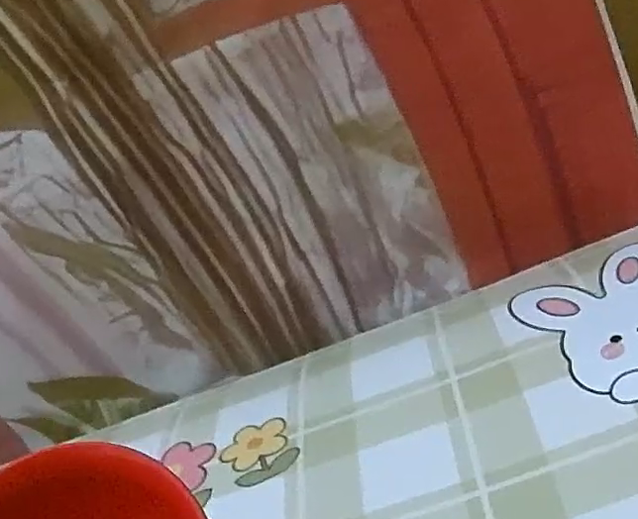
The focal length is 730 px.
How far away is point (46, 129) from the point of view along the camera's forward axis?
32.4 cm

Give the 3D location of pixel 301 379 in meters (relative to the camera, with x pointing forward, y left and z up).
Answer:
(0.342, 0.008, -0.056)

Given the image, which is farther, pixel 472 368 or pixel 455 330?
pixel 455 330

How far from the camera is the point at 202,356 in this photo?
411 millimetres

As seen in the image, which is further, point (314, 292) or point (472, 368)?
point (314, 292)

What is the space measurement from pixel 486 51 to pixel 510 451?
6.84 inches

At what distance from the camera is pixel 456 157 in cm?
34.5

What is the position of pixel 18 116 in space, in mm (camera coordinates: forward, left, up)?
(319, 135, 70)

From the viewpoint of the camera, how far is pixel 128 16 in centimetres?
30.1

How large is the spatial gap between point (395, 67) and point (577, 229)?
0.126 m

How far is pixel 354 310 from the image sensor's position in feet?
1.303

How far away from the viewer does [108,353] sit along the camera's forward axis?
0.405 meters

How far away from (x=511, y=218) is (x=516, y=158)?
33mm

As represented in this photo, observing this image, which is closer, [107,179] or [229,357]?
[107,179]

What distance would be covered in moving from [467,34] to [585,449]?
18.2 cm

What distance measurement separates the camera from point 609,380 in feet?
0.844

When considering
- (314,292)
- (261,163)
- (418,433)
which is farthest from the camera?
(314,292)

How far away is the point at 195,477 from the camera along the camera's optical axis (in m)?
0.308

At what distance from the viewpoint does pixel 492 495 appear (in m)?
0.236

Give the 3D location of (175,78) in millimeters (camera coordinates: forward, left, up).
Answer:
(319, 61, 82)

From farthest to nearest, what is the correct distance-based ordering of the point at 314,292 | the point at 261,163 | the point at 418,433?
the point at 314,292, the point at 261,163, the point at 418,433

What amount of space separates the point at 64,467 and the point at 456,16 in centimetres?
24.6

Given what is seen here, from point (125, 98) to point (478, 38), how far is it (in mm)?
158
